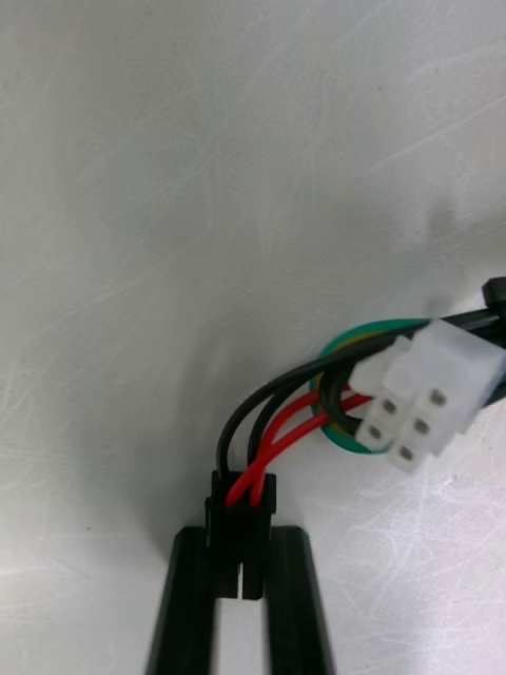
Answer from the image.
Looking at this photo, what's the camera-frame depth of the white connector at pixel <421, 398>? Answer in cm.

6.6 centimetres.

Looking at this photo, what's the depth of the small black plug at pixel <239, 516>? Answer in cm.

8.8 centimetres.

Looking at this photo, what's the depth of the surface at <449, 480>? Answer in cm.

9.4 centimetres.

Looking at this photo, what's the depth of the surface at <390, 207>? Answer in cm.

7.3 centimetres.

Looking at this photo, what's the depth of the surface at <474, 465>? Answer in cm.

9.3 centimetres.

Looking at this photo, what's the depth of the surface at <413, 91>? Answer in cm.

6.7 centimetres.

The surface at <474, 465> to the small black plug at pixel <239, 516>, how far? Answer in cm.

5.4 centimetres.

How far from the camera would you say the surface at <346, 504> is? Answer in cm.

9.6 centimetres.

